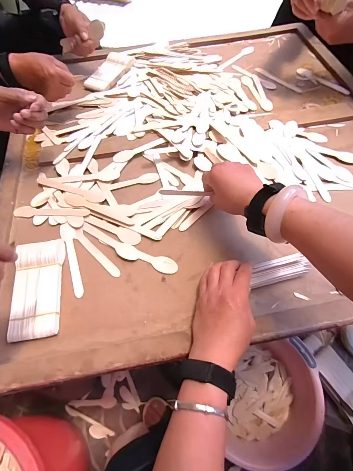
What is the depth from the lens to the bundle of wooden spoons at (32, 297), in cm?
40.3
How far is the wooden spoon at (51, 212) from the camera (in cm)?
48.8
